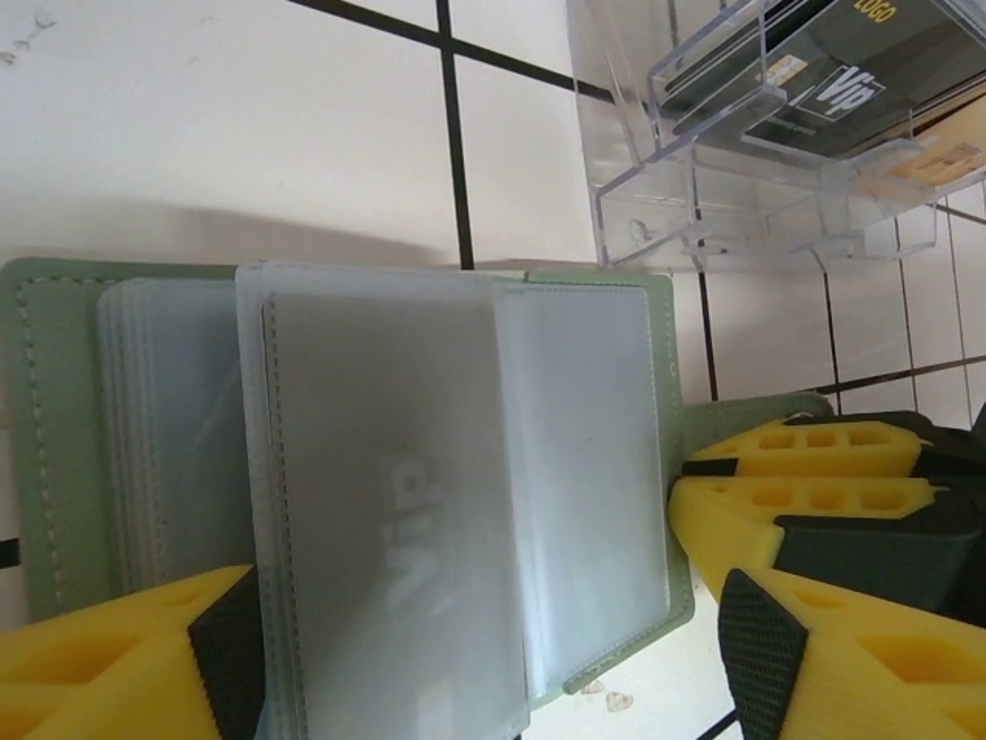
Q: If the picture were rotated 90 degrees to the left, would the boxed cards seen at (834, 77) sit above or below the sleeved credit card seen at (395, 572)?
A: Above.
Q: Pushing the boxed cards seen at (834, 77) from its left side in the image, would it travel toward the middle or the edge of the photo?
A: The edge.
